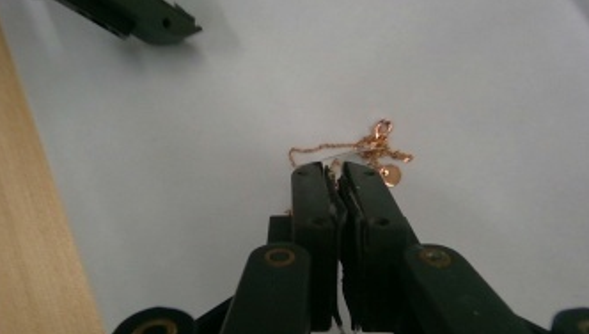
please estimate depth for point (359,176)
[metres] Answer in JSON.
Answer: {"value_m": 0.098}
Guess how far point (518,48) is from the lens. [metres] Answer in JSON.
Answer: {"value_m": 0.131}
Find which of point (442,13) and point (41,231) lies farther from the camera. Answer in JSON.
Answer: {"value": "point (41,231)"}
Length of the straight line joining point (334,329) and point (272,174) in metres? Answer in JSON.
Answer: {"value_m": 0.055}
